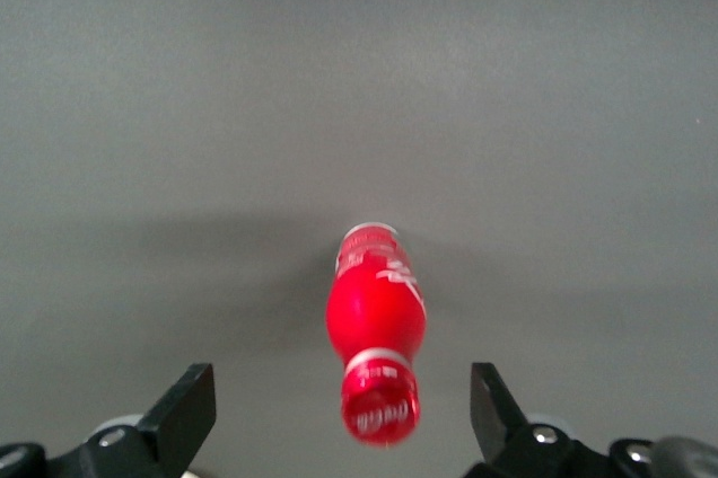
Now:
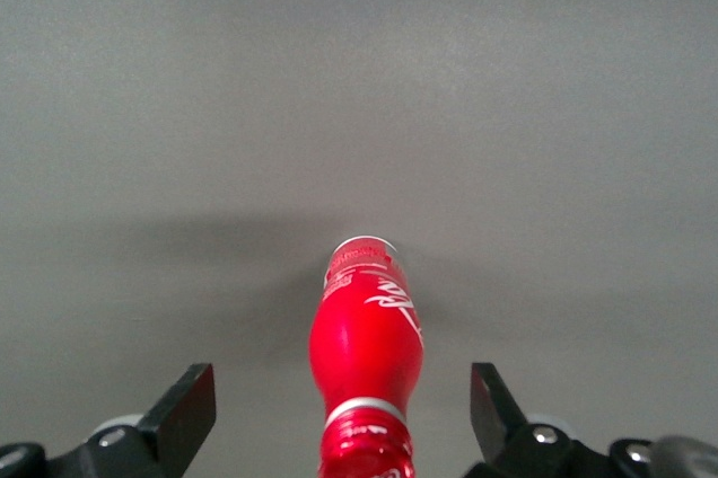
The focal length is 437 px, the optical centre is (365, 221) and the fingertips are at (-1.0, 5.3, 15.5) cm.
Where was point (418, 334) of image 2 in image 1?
[422, 306]
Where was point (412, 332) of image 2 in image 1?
[417, 303]
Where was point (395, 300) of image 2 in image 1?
[402, 275]
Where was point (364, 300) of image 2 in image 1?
[374, 276]
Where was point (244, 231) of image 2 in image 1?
[259, 221]
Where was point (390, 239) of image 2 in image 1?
[395, 226]
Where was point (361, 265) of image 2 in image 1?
[371, 247]
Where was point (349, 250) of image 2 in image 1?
[358, 235]
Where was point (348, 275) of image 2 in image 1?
[359, 256]
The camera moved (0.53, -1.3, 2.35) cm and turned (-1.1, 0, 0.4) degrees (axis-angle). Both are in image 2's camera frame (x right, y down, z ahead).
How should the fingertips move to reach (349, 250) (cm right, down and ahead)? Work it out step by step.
Same point in image 1: (358, 235)
Lens distortion: small
With the camera's turn undone = (358, 235) rotated by (1.1, 0, -0.4) degrees = (358, 227)
Parallax in y = 227 − 250 = -23 px
Pixels from centre = 227 − 221 = 6 px
Depth = (focal length × move down − pixels from centre × move ahead) / parallax = (437 × (-1.3) − 6 × 2.35) / (-23) = (-568.1 − 14.1) / (-23) = -582.2 / (-23) = 25.3 cm
Right of the camera = (x − centre x) × depth / focal length = (349 − 365) × 25.3 / 437 = -0.9 cm
Down from the camera = (y − centre y) × depth / focal length = (250 − 221) × 25.3 / 437 = 1.7 cm
Offset = (right, down, depth) − fingertips = (-0.9, 1.7, 25.3) − (-1.0, 5.3, 15.5) = (0.1, -3.6, 9.8) cm
Between the fingers? no
